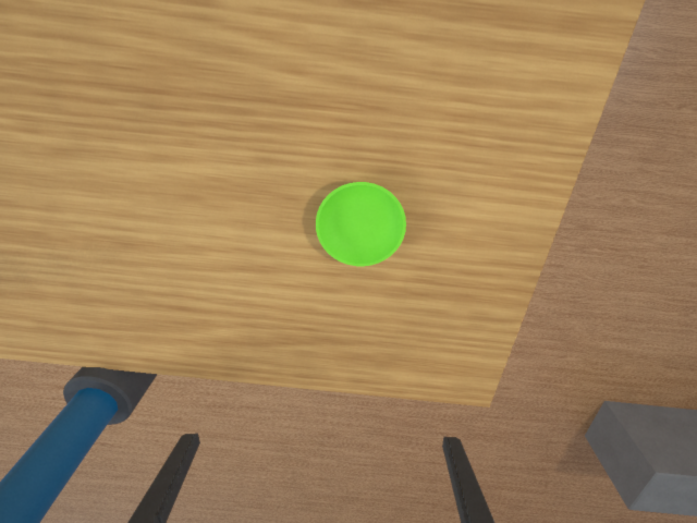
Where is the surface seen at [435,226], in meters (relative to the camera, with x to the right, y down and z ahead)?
(0.090, -0.037, 0.395)

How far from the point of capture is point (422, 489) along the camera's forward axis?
5.207 feet

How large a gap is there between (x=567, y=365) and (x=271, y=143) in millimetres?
1281

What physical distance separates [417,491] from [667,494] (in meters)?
0.852

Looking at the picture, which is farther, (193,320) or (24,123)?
(193,320)

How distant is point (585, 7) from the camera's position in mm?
305

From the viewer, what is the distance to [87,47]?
1.084 ft

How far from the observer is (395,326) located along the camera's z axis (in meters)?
0.456

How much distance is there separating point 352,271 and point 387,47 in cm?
22.0

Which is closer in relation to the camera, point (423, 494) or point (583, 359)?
point (583, 359)

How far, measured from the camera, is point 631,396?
4.286ft

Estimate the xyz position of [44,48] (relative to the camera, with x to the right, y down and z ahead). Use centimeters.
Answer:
(-26.6, -18.6, 33.2)

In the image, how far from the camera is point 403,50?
323 mm

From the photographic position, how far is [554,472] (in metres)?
1.505

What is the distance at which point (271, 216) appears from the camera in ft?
1.301

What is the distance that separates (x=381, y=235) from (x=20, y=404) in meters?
1.741

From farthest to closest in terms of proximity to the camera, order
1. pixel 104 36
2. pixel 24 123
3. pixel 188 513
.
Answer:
pixel 188 513 > pixel 24 123 > pixel 104 36
